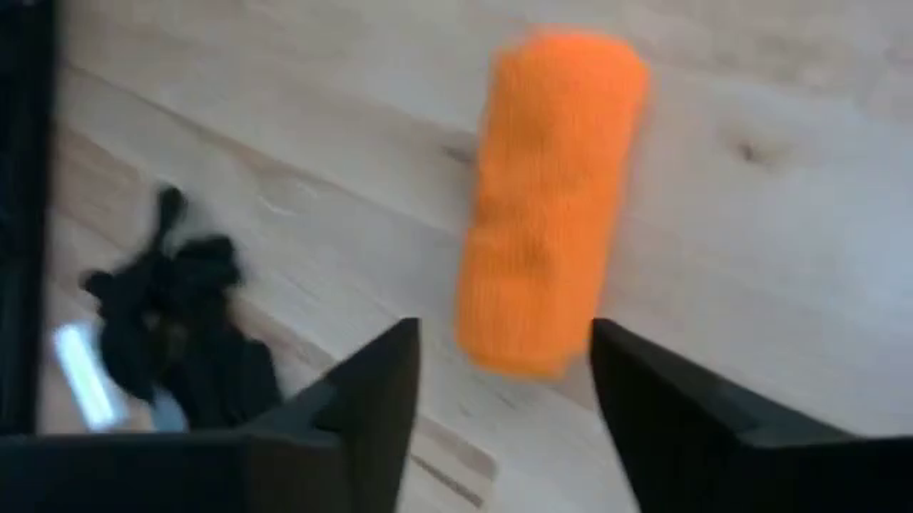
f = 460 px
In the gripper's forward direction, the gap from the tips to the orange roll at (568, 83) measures 5 cm.
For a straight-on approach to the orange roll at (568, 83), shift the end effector 2 cm to the right and 6 cm up.
